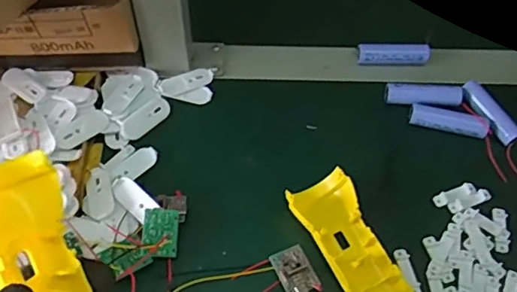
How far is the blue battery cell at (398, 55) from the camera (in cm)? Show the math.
Endpoints: (358, 54), (430, 54)
Real span ~ 6.7 cm
Apparent span = 430 - 358 = 72 px
Focal length ~ 550 px
Distance = focal length * real span / apparent span = 550 * 6.7 / 72 = 51.2 cm
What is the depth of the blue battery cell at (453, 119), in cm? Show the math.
Endpoints: (410, 112), (489, 129)
Real span ~ 7.0 cm
Apparent span = sqrt((489 - 410)**2 + (129 - 112)**2) = 81 px
Distance = focal length * real span / apparent span = 550 * 7.0 / 81 = 47.5 cm
